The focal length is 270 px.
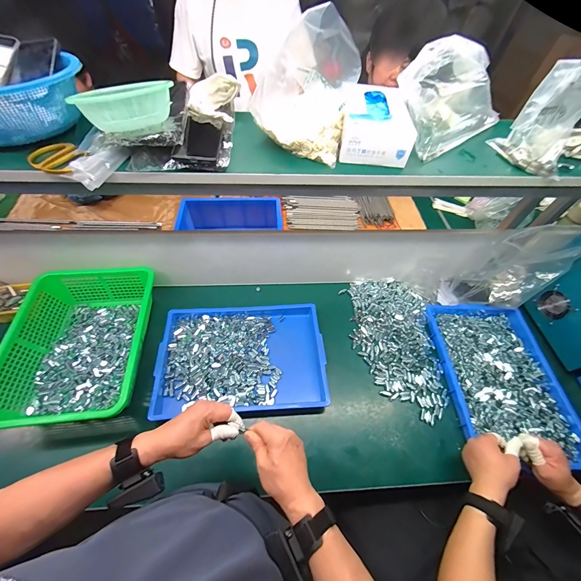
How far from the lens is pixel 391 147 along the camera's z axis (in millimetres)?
487

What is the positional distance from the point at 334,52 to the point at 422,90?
0.21 metres

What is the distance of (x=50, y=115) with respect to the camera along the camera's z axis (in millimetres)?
475

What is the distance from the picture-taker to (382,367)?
0.74 metres

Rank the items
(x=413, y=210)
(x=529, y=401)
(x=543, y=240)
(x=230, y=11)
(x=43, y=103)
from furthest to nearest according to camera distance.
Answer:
(x=413, y=210) > (x=230, y=11) > (x=543, y=240) > (x=529, y=401) > (x=43, y=103)

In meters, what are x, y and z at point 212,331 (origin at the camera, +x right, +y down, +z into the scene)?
(-0.219, 0.114, 0.747)

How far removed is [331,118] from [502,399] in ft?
2.55

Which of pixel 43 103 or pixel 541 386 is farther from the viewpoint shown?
pixel 541 386

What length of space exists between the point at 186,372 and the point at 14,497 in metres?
0.37

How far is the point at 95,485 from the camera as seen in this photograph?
368 mm

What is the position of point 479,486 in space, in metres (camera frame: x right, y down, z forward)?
(0.362, 0.375, 0.511)

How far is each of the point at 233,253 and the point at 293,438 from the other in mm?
527

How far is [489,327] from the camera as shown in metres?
0.80

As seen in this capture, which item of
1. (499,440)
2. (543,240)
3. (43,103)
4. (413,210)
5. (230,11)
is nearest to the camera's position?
(43,103)

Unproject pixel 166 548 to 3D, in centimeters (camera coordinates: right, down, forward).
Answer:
(-13.0, 26.9, 27.9)

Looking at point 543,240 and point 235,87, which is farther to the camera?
point 543,240

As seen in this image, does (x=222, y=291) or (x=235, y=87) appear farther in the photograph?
(x=222, y=291)

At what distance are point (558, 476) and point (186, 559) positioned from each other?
0.68 m

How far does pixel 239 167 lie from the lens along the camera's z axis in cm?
48.4

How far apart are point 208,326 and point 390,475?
1.904 feet

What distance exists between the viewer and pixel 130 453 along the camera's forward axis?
39.3cm

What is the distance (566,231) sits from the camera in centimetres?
72.5

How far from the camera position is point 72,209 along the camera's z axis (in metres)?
0.99
